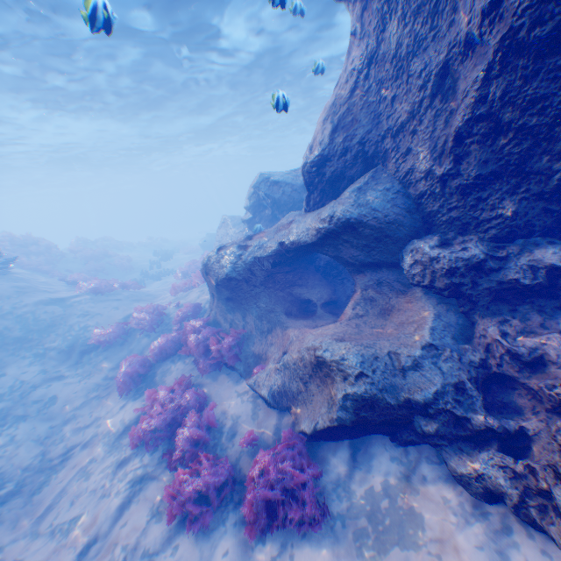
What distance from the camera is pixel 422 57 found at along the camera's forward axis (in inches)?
195

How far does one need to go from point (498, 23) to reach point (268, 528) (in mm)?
8218

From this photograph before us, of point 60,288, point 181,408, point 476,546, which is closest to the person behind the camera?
point 476,546

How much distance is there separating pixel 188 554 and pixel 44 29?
19808 millimetres

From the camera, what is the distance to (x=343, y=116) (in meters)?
6.68

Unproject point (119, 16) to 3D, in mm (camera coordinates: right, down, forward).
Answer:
(-7110, -11682, 12398)

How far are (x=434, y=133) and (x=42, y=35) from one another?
705 inches

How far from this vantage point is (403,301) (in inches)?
244

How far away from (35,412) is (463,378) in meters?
11.5

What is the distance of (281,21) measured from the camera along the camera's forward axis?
14.5 metres

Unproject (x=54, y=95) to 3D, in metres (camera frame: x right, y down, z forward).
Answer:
(-15.01, -12.27, 18.66)

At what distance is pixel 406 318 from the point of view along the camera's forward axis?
584cm

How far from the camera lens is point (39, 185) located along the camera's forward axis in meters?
50.4

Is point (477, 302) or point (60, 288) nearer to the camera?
point (477, 302)

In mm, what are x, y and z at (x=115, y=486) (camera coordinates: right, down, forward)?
(-3753, 4669, 6371)

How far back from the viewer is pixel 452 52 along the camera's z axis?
4379mm

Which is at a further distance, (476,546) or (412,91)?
(412,91)

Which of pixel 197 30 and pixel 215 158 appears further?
pixel 215 158

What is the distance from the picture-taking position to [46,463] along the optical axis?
7270 millimetres

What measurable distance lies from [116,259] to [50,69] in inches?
542

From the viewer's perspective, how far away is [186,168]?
56750mm

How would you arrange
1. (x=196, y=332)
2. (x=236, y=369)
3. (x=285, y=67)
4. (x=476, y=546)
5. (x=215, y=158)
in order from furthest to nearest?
(x=215, y=158)
(x=285, y=67)
(x=196, y=332)
(x=236, y=369)
(x=476, y=546)

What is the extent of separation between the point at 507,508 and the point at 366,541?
2.00 metres
